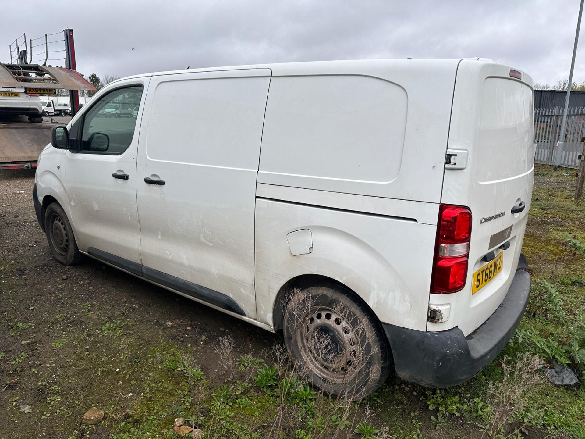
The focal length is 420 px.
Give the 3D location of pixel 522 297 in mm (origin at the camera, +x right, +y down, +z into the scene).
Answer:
(1633, 553, 2951)

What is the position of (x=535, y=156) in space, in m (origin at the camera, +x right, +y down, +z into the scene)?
(8.95, -2.30, 15.28)

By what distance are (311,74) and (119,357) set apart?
2432 millimetres

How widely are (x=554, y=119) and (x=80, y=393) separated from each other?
16.6 meters

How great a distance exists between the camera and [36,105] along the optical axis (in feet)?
35.5

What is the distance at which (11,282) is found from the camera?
4.39 m

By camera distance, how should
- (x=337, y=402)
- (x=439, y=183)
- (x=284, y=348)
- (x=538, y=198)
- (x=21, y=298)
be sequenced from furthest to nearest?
(x=538, y=198)
(x=21, y=298)
(x=284, y=348)
(x=337, y=402)
(x=439, y=183)

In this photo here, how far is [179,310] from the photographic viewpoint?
3838mm

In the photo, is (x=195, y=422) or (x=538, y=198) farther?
(x=538, y=198)

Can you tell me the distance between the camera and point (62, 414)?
2.53 metres

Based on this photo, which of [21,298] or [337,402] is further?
[21,298]

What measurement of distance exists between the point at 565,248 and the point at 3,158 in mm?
10125

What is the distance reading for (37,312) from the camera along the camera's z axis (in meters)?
3.77

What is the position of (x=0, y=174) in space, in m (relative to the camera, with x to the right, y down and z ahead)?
(-7.36, -1.13, 10.48)

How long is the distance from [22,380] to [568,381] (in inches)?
148

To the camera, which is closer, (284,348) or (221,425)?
(221,425)

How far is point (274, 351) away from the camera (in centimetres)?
312

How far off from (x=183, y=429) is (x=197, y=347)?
0.85m

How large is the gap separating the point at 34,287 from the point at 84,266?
617 millimetres

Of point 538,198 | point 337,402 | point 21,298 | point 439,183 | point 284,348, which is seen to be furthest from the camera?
point 538,198

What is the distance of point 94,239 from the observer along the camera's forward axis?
4164mm

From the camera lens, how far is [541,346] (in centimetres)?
305

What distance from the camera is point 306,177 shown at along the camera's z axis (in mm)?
2484
